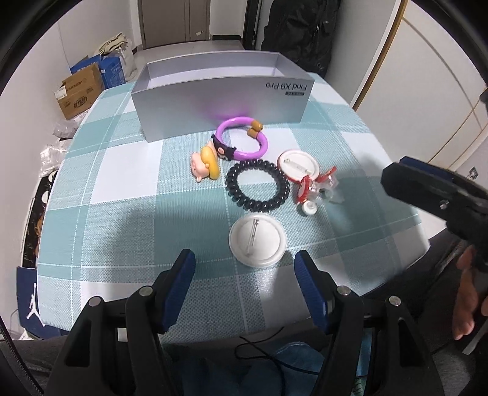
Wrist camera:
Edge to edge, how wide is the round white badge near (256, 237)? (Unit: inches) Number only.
1.7
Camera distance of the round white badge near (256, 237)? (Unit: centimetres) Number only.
13.5
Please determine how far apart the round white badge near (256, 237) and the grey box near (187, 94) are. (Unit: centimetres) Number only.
13.7
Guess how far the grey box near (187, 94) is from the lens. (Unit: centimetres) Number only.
14.0
